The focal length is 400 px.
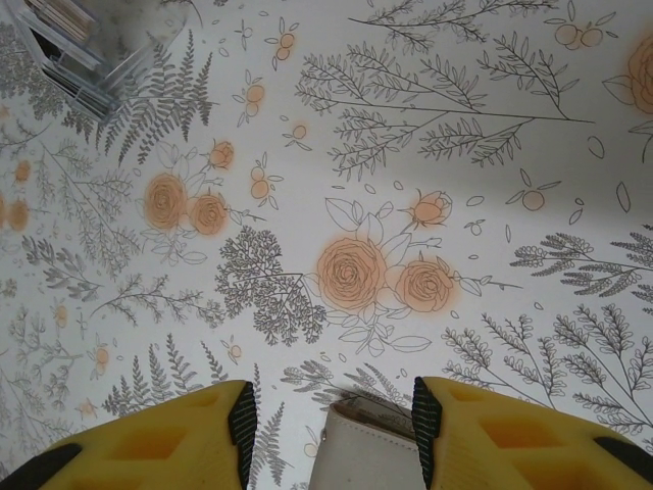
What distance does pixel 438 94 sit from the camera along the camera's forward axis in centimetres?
20.4

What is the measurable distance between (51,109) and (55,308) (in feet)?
0.555

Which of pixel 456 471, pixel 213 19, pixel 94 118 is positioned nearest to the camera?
pixel 456 471

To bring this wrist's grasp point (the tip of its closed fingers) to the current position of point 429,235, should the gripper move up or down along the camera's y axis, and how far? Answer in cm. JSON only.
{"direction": "up", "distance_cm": 4.0}

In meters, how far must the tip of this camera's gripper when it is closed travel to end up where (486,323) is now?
0.123

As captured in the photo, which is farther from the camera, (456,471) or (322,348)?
(322,348)

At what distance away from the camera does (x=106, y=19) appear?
312mm

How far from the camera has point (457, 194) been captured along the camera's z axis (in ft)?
0.652

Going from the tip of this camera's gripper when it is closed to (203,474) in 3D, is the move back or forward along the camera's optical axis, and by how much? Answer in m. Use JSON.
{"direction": "back", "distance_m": 0.034}

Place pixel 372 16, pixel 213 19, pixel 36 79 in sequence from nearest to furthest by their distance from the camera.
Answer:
pixel 372 16 → pixel 213 19 → pixel 36 79

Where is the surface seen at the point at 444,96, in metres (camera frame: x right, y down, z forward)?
(0.059, -0.076, 0.203)

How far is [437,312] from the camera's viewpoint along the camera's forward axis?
0.659ft

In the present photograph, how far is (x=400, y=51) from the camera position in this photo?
0.213 meters

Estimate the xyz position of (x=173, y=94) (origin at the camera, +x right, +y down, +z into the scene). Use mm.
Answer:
(-110, -106, 279)

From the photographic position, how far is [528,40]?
188 millimetres

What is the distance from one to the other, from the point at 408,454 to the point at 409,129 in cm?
16.4

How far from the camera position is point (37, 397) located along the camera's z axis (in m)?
0.331

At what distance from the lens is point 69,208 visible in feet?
1.057

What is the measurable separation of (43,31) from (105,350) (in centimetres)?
21.8

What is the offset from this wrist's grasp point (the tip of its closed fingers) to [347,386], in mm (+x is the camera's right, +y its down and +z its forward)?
(9, 42, 126)

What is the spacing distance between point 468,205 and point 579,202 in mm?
47

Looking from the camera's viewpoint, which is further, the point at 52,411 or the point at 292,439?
the point at 52,411

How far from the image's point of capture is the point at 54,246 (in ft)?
1.078

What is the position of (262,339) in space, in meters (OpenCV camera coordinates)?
(-0.041, 0.058, 0.243)

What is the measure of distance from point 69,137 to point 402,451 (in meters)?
0.340

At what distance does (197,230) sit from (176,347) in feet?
0.268

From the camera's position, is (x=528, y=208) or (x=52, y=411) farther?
(x=52, y=411)
